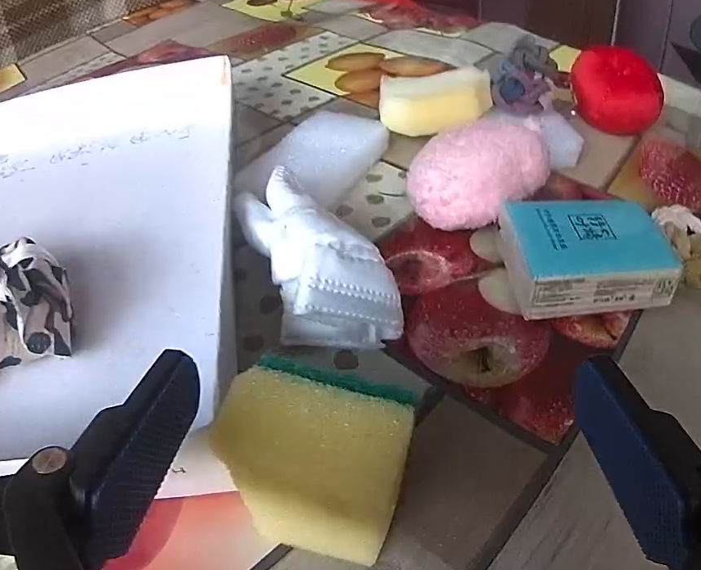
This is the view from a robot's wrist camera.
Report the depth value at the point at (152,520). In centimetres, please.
14.5cm
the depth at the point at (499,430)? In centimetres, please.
16.7cm
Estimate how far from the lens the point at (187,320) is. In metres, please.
0.205m
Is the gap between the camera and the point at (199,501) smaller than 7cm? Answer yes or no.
no
